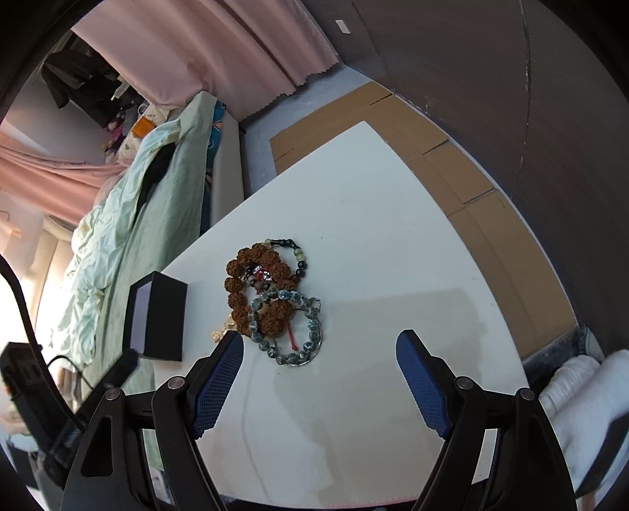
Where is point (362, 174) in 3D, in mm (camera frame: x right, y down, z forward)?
(43, -94, 222)

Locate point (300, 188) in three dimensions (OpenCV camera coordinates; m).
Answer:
(-0.020, -0.092, 0.262)

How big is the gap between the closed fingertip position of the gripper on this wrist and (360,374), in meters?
0.061

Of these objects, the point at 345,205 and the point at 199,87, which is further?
the point at 199,87

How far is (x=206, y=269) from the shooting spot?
0.998 ft

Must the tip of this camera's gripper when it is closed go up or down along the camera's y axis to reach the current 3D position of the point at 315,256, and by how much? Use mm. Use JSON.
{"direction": "up", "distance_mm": 50}

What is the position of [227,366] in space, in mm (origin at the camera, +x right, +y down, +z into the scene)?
(-36, 38, 87)

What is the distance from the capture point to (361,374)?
0.164 meters

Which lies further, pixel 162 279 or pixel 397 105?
pixel 397 105

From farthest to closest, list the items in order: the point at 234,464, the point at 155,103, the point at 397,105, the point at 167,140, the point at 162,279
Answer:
the point at 155,103
the point at 397,105
the point at 167,140
the point at 162,279
the point at 234,464

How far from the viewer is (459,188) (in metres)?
0.598

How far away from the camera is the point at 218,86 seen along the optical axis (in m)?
1.071

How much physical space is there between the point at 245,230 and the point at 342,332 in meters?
0.179

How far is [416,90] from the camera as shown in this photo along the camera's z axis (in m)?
0.656

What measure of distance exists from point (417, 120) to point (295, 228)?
844 millimetres

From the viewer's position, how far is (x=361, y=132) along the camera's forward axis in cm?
24.3

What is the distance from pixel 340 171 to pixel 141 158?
0.794 m

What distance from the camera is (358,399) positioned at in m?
0.158

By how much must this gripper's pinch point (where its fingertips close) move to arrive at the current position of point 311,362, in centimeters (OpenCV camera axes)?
(-0.6, 3.8, 5.8)

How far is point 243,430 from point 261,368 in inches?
2.82

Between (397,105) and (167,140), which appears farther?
(397,105)

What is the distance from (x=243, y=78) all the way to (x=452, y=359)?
163.0cm

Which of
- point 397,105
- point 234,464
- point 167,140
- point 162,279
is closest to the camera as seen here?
point 234,464

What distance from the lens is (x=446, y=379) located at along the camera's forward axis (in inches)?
2.91

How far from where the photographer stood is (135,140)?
118.2 cm

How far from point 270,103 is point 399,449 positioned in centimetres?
186.6

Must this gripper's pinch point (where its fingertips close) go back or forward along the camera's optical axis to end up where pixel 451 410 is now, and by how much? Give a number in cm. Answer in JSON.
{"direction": "back", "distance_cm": 6.7}
